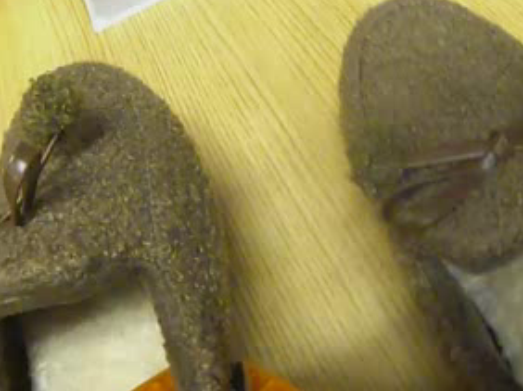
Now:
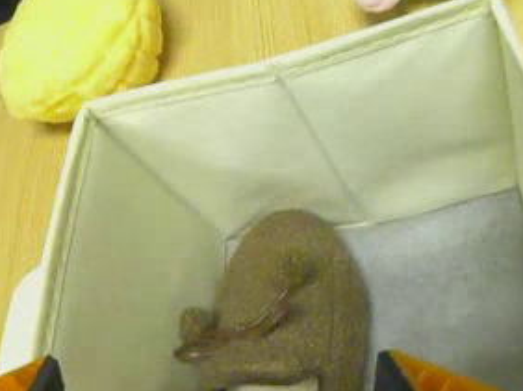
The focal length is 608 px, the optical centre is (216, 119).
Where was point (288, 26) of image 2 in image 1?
out of view
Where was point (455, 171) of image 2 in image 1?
out of view
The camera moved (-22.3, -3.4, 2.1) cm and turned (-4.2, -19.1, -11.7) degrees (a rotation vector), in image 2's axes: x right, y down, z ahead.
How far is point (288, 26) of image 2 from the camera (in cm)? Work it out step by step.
Same point in image 1: out of view, so can't triangulate
Estimated depth ≈ 49.7 cm
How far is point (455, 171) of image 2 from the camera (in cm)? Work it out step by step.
Same point in image 1: out of view, so can't triangulate
Estimated depth ≈ 29.3 cm
